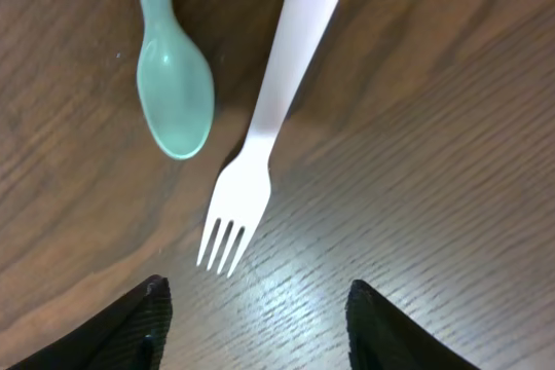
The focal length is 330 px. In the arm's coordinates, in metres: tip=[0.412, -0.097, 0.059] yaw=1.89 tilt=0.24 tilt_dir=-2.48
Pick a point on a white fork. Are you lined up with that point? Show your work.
White fork: at (257, 163)
Spot straight below the gripper: (267, 225)
Error right in the image ≈ -0.005 m
Error up in the image ≈ 0.031 m
Image right, in the arm's axes = (cos(yaw), sin(yaw)) = (cos(1.89), sin(1.89)) = (-0.314, 0.949)
Image up, in the arm's axes = (-sin(yaw), cos(yaw)) = (-0.949, -0.314)
Move = error right × image right + error up × image up = -0.005 × (-0.314, 0.949) + 0.031 × (-0.949, -0.314) = (-0.028, -0.014) m
New position = tip + move = (0.412, -0.097) + (-0.028, -0.014) = (0.384, -0.111) m
Distance to move = √((-0.028)² + (-0.014)²) = 0.031 m
Lined up (within 0.02 m)? 0.031 ≥ 0.02, so no
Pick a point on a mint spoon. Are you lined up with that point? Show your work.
Mint spoon: at (174, 87)
Spot straight below the gripper: (267, 225)
Error right in the image ≈ -0.040 m
Error up in the image ≈ 0.065 m
Image right, in the arm's axes = (cos(yaw), sin(yaw)) = (cos(1.89), sin(1.89)) = (-0.314, 0.949)
Image up, in the arm's axes = (-sin(yaw), cos(yaw)) = (-0.949, -0.314)
Move = error right × image right + error up × image up = -0.040 × (-0.314, 0.949) + 0.065 × (-0.949, -0.314) = (-0.049, -0.058) m
New position = tip + move = (0.412, -0.097) + (-0.049, -0.058) = (0.363, -0.155) m
Distance to move = √((-0.049)² + (-0.058)²) = 0.076 m
Lined up (within 0.02 m)? 0.076 ≥ 0.02, so no
